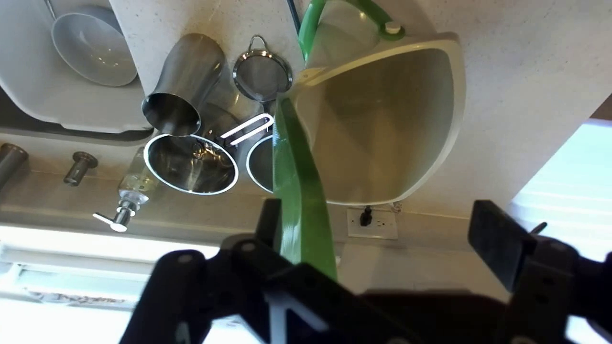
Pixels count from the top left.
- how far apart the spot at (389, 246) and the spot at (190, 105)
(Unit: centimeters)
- 55.0 centimeters
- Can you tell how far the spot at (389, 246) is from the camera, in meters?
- 0.826 meters
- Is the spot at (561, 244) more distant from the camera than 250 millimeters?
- no
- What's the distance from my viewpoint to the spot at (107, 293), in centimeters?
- 79.2 centimeters
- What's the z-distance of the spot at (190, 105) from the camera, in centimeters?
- 52.2 centimeters
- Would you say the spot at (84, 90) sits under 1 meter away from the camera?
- yes
